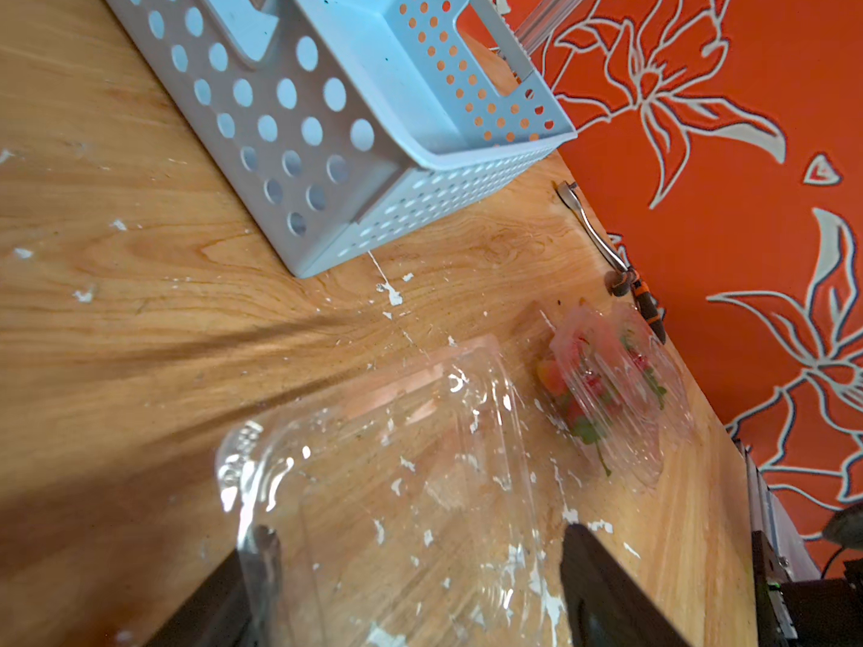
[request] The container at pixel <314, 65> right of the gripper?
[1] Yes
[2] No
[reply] [2]
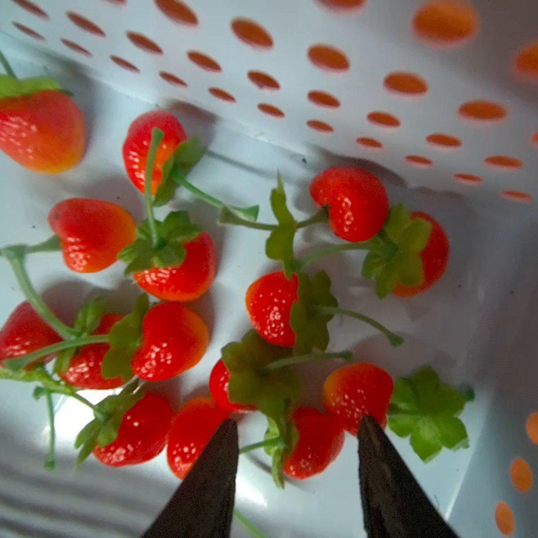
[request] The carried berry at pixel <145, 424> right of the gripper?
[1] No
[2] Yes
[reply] [1]
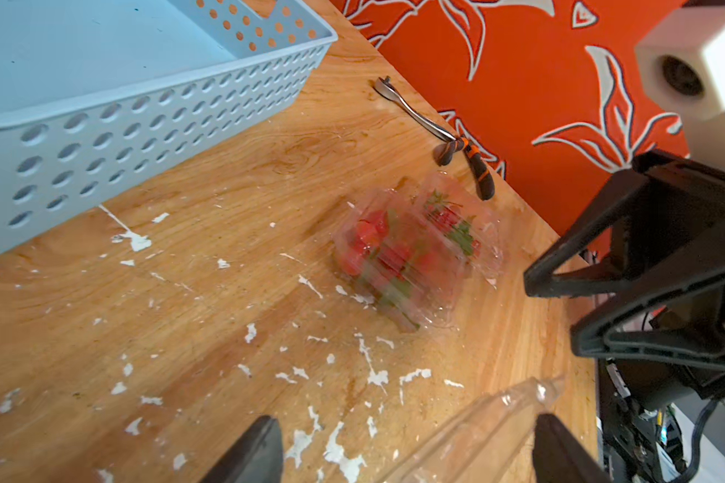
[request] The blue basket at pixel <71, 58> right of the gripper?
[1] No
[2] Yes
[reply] [1]
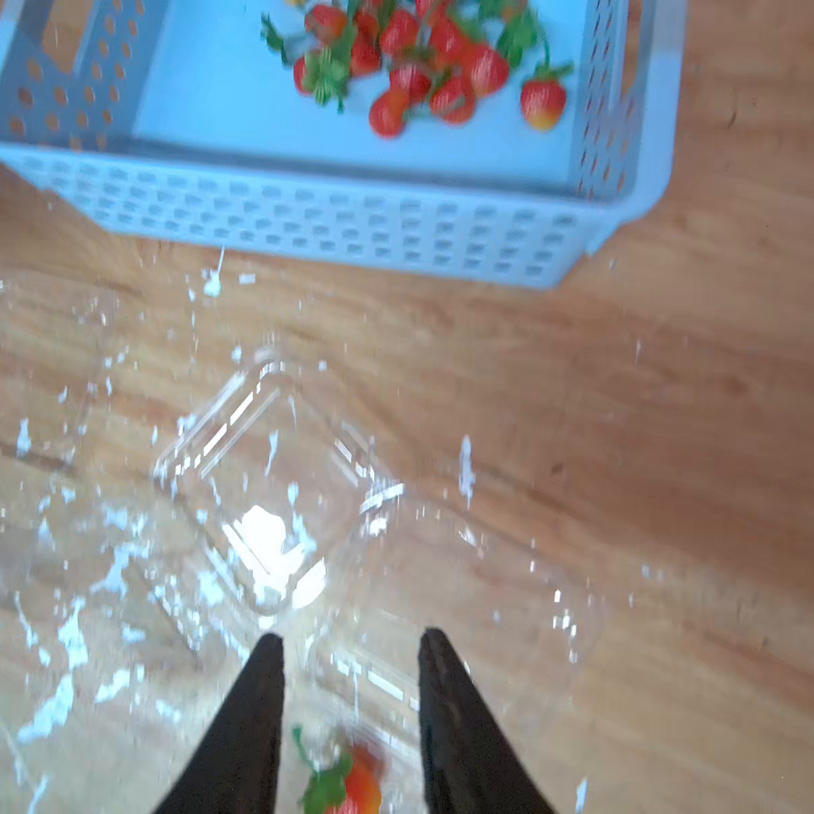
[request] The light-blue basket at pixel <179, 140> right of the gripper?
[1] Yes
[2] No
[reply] [2]
